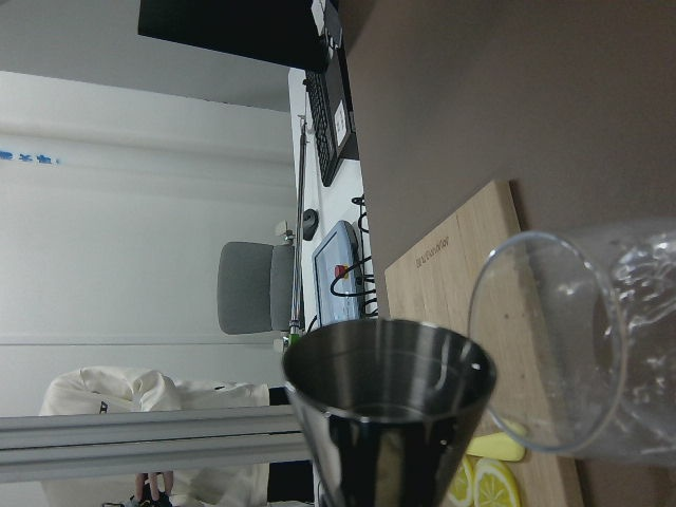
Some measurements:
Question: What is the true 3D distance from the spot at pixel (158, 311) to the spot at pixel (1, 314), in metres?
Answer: Just about 0.685 metres.

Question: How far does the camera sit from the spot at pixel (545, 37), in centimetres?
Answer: The spot at pixel (545, 37) sits about 41.2 centimetres away.

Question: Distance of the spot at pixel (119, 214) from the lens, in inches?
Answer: That's 102.2 inches.

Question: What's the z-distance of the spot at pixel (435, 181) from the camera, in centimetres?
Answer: Looks like 56.9 centimetres.

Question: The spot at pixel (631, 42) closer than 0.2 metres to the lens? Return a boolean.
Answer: false

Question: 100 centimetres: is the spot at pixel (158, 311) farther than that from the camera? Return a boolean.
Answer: true

